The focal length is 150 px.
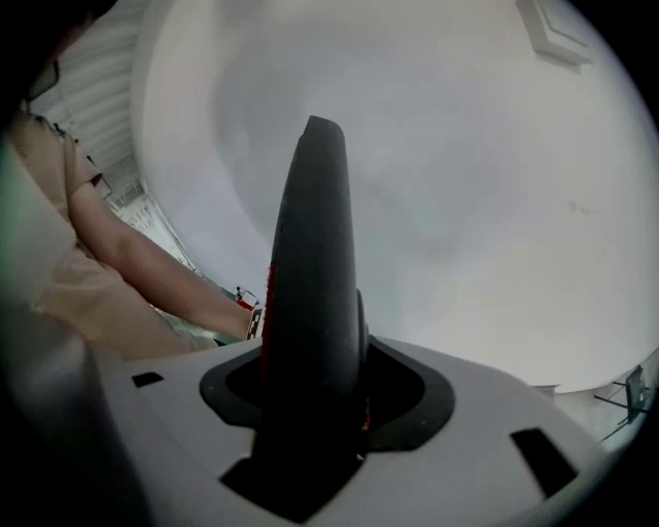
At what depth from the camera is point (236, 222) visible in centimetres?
58.4

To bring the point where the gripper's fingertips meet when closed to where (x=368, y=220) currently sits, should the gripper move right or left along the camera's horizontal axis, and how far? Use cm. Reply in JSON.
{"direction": "right", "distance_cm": 9.0}

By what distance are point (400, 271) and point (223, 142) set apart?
62.3cm

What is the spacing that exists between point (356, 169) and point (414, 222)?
0.495ft

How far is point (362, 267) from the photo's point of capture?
0.428 meters

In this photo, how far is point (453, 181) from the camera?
0.195 m

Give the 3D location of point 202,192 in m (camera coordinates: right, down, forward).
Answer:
(-0.571, -0.306, 0.548)

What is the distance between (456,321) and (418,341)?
22.5 cm

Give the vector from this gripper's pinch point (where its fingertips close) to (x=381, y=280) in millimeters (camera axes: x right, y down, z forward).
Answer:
(154, 2, 324)

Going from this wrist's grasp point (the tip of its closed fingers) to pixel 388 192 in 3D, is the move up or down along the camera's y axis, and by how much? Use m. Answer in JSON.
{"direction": "up", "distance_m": 0.180}

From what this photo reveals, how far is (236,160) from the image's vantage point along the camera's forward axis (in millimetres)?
372

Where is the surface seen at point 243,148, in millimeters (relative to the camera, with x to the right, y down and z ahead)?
(-235, -306, 336)

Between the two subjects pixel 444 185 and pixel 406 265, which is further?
pixel 406 265

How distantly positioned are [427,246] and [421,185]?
12.8cm

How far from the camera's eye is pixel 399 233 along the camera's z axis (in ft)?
1.017

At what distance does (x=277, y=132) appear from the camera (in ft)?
0.893

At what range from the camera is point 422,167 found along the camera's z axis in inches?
8.17

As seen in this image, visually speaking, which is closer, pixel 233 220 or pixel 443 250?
pixel 443 250

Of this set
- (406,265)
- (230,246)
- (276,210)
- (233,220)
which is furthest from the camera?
(230,246)

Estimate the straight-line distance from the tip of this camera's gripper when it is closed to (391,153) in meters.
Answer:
0.279

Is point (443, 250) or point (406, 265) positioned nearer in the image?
point (443, 250)

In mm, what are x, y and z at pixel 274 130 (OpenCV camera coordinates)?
(-122, -288, 271)

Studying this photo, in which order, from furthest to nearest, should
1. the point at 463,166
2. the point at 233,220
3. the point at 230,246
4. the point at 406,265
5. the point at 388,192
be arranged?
the point at 230,246
the point at 233,220
the point at 406,265
the point at 388,192
the point at 463,166

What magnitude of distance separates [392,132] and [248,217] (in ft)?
1.708

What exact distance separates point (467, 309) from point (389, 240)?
30.5 centimetres

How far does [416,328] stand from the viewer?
505 mm

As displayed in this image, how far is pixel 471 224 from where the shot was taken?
0.720 ft
